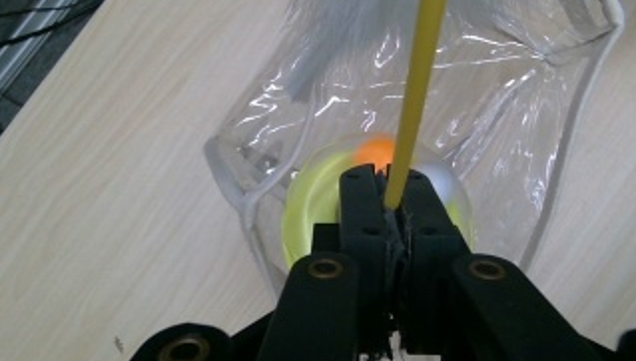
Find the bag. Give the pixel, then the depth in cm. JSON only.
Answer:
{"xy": [529, 98], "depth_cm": 37.7}

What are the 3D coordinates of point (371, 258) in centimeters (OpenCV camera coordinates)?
(1.1, 1.6, 8.6)

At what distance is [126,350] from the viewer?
409 mm

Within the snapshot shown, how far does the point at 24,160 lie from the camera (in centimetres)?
43.4

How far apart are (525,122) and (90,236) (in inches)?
16.36

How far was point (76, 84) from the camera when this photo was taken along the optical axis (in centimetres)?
43.3

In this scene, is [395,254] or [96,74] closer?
[395,254]

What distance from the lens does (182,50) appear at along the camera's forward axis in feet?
1.386

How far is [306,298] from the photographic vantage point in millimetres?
68

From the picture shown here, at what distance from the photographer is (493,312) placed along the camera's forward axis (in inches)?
2.48

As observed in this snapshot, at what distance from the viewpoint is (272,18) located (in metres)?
0.414

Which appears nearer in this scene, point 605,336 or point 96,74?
point 605,336

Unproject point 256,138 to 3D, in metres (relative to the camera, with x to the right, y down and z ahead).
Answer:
(-0.057, -0.039, 0.404)

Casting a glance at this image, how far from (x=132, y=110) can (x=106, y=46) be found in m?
0.070

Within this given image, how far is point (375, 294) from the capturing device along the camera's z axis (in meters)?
0.086

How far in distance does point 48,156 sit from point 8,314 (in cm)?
15.3

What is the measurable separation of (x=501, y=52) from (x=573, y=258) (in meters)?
0.193

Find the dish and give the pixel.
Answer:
[316,204]

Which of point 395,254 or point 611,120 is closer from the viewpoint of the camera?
point 395,254

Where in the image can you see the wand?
(415,80)
